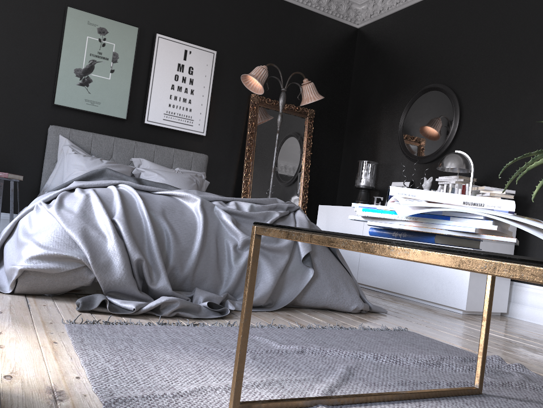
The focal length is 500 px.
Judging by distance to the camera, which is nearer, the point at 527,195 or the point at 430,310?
the point at 430,310

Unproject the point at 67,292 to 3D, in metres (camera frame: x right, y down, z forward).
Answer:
(-1.21, 0.53, 2.98)

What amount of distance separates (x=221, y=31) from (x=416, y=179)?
118 inches

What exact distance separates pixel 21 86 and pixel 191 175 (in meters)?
1.96

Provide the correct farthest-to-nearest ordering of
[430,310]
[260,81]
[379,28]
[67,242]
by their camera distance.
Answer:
1. [379,28]
2. [260,81]
3. [430,310]
4. [67,242]

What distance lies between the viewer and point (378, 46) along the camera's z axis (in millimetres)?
6851

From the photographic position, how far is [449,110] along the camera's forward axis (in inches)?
220

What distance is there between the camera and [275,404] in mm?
1518

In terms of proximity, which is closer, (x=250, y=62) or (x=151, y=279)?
(x=151, y=279)

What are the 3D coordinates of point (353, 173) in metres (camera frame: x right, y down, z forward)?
(1.13, -0.42, 6.95)

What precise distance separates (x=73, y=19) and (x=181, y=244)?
3.53m

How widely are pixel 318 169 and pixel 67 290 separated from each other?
4691 mm

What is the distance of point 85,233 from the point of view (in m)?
2.84

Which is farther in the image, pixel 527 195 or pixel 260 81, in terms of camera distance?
pixel 260 81

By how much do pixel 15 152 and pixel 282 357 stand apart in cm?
426

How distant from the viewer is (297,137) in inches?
268

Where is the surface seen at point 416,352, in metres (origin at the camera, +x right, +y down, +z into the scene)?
(0.74, 0.76, 2.58)

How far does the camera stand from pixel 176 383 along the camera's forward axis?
5.39 feet

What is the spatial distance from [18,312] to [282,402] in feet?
4.85

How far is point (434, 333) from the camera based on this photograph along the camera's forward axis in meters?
3.23

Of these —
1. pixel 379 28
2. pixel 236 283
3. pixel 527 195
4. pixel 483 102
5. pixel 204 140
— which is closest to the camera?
pixel 236 283

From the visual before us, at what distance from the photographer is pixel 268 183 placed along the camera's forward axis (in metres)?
6.53

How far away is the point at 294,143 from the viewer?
6.76m
